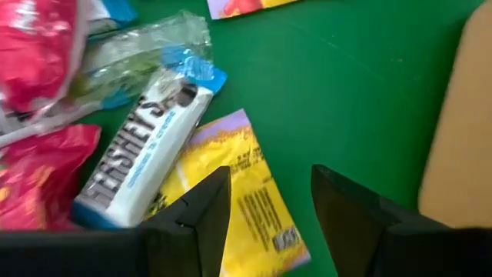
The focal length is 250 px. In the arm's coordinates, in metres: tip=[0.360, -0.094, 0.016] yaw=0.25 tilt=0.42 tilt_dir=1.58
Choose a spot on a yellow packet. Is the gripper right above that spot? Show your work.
Yellow packet: pixel (250, 208)
Spot straight below the gripper: (264, 177)
Error right in the picture ≈ -0.007 m
Error up in the picture ≈ -0.015 m
Picture right, in the arm's axes = (cos(yaw), sin(yaw)) = (cos(0.25), sin(0.25)) = (0.969, 0.247)
Picture up, in the arm's axes = (-sin(yaw), cos(yaw)) = (-0.247, 0.969)
Move = error right · picture right + error up · picture up = -0.007 · (0.969, 0.247) + (-0.015) · (-0.247, 0.969) = (-0.003, -0.016) m
New position = tip + move = (0.360, -0.094) + (-0.003, -0.016) = (0.357, -0.110) m
Length of the move = √((-0.003)² + (-0.016)²) = 0.016 m
Lined up (within 0.02 m)? 0.016 < 0.02, so yes
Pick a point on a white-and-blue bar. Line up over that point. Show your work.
White-and-blue bar: pixel (142, 166)
Spot straight below the gripper: (264, 177)
Error right in the picture ≈ -0.055 m
Error up in the picture ≈ 0.006 m
Picture right, in the arm's axes = (cos(yaw), sin(yaw)) = (cos(0.25), sin(0.25)) = (0.969, 0.247)
Picture up, in the arm's axes = (-sin(yaw), cos(yaw)) = (-0.247, 0.969)
Move = error right · picture right + error up · picture up = -0.055 · (0.969, 0.247) + 0.006 · (-0.247, 0.969) = (-0.055, -0.008) m
New position = tip + move = (0.360, -0.094) + (-0.055, -0.008) = (0.305, -0.102) m
Length of the move = √((-0.055)² + (-0.008)²) = 0.056 m
Lined up already (within 0.02 m)? 0.056 ≥ 0.02, so no
